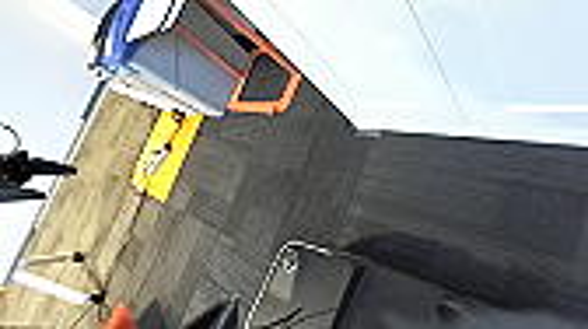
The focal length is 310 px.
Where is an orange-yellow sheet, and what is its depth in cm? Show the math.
Pixel: (155, 183)
Opposite edges: (147, 191), (177, 124)
Size in pixels = sqrt((177 - 147)**2 + (191 - 124)**2) = 73 px
Real size ~ 49.7 cm
Depth = focal length * real size / size in pixels = 310 * 49.7 / 73 = 211.1 cm
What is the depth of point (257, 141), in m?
1.540
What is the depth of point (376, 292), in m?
0.712
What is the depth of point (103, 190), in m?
2.520
